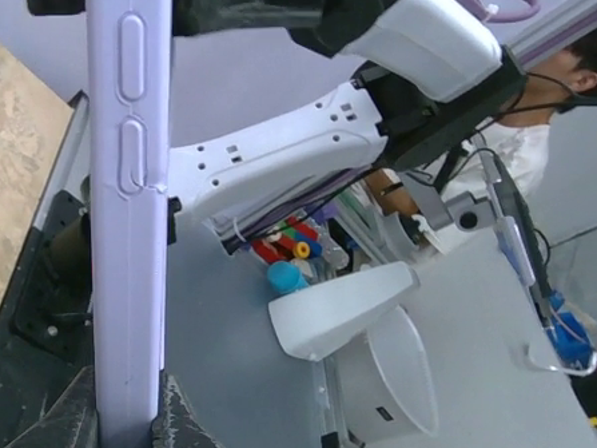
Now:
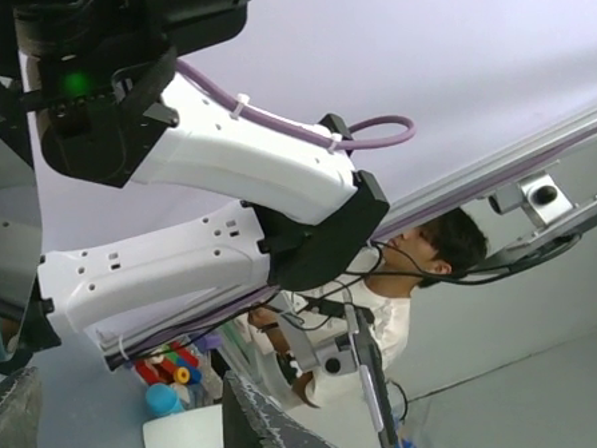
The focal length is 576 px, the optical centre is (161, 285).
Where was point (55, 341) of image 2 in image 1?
[175, 238]
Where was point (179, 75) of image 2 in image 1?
out of view
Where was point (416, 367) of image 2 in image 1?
[558, 207]
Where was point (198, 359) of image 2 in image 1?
[316, 231]
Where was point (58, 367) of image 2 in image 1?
[178, 258]
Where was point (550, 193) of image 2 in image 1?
out of view
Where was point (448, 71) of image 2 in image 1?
out of view
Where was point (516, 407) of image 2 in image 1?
out of view
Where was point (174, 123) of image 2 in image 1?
moved
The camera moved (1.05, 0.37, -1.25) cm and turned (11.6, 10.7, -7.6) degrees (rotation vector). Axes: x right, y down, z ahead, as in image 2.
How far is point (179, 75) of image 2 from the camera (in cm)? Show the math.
In image 1: out of view, so can't triangulate
Depth by eye ≈ 34.9 cm
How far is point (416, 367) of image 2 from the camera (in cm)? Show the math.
In image 1: (558, 207)
Lens distortion: small
With the camera's turn undone = (558, 207) rotated by (-11.6, -10.7, 7.6) degrees = (415, 367)
Parallax in x = 415 - 416 = -1 px, too small to triangulate
Depth by eye ≈ 295.9 cm
